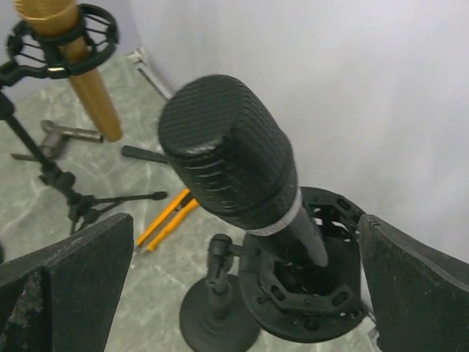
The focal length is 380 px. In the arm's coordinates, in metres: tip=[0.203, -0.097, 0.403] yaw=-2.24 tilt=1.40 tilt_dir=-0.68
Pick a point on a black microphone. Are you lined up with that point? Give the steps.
Black microphone: pixel (223, 139)
Going straight down, the gripper lands at: (243, 221)
Error right in the image: about -0.008 m
Error up in the image: about 0.014 m
Image right, in the arm's axes = (cos(yaw), sin(yaw)) = (cos(-2.24), sin(-2.24)) = (-0.620, -0.784)
Image up, in the arm's axes = (-sin(yaw), cos(yaw)) = (0.784, -0.620)
Move = error right * image right + error up * image up = -0.008 * (-0.620, -0.784) + 0.014 * (0.784, -0.620) = (0.016, -0.002) m
Target = tip + move = (0.203, -0.097) + (0.016, -0.002) = (0.219, -0.099) m
Length of the move = sqrt(0.016^2 + (-0.002)^2) = 0.016 m
Lined up (within 0.02 m)? 0.016 < 0.02, so yes
